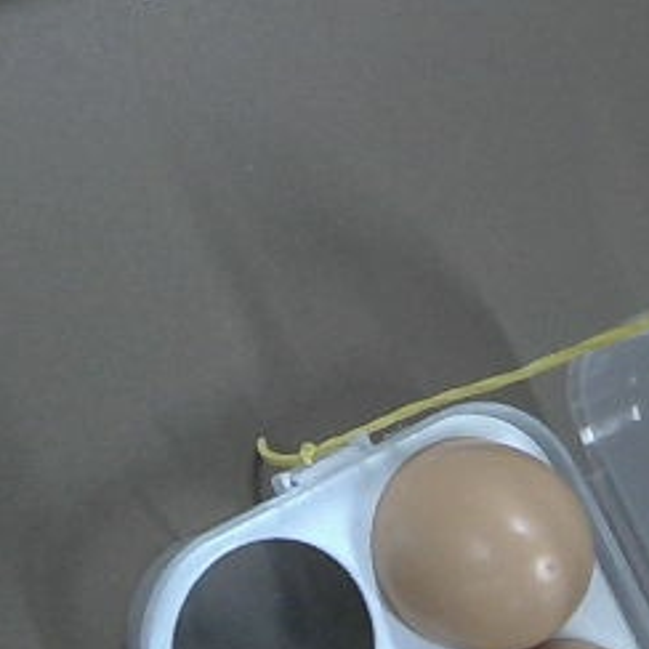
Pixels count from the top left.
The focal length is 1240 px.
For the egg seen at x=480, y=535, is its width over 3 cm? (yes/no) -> yes
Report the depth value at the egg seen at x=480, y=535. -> about 23.9 cm
